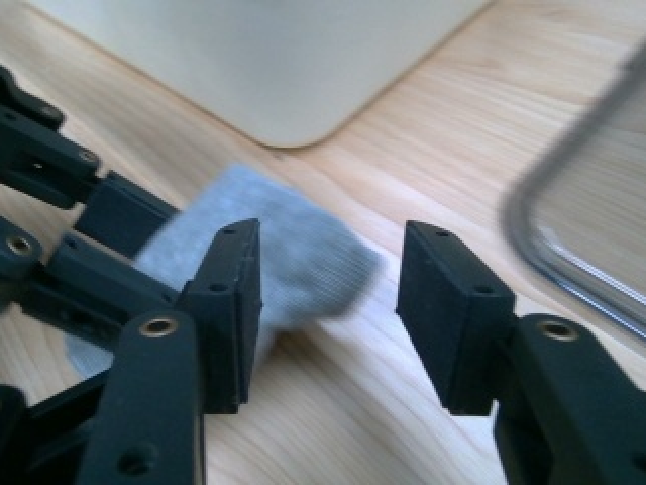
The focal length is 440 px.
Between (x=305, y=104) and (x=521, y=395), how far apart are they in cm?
13.1

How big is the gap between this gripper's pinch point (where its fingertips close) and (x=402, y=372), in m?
0.05

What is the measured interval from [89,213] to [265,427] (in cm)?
8.9

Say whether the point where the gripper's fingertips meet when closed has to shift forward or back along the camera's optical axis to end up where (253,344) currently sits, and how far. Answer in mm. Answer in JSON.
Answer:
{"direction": "back", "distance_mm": 28}

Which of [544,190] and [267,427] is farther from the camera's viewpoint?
[544,190]

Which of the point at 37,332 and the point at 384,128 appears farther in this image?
the point at 384,128

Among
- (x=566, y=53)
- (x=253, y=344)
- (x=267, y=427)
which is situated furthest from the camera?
(x=566, y=53)

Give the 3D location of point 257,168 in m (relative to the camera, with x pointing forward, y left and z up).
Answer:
(0.188, 0.028, 0.032)

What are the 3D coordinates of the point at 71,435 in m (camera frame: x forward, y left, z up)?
(0.060, 0.036, -0.027)

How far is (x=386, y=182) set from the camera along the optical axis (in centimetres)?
18.0

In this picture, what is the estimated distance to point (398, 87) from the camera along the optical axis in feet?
0.70

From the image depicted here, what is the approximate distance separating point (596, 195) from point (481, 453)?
108 mm

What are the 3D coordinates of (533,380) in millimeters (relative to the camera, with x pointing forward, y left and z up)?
(65, -30, -20)

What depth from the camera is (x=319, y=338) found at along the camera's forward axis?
14.3 centimetres

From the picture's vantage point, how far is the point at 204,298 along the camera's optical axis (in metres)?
0.07

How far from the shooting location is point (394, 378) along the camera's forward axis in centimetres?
13.4

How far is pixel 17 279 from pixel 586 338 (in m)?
0.12

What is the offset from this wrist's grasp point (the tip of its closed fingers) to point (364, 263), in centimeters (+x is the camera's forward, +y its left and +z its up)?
(-0.5, -0.8, 0.1)

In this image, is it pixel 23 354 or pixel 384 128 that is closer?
pixel 23 354

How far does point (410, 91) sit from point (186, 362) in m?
0.19

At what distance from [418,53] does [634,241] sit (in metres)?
0.12

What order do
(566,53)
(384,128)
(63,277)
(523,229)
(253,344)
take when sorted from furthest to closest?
1. (566,53)
2. (384,128)
3. (523,229)
4. (63,277)
5. (253,344)

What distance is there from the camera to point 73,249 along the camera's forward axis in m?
0.11

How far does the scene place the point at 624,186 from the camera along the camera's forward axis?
173 mm

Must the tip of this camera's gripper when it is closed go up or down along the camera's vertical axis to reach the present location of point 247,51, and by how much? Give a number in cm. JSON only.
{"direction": "up", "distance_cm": 7.3}

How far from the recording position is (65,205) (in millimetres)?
140

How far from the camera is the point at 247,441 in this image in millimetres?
125
